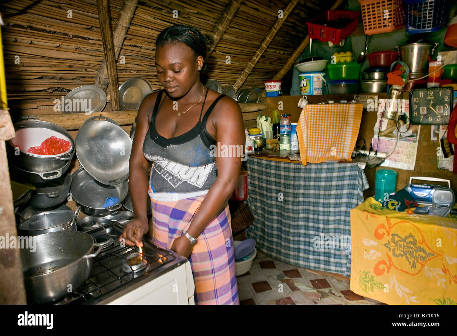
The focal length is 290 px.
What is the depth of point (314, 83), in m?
3.418
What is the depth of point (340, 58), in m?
3.357
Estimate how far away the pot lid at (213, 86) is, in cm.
326.6
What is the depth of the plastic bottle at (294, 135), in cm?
337.3
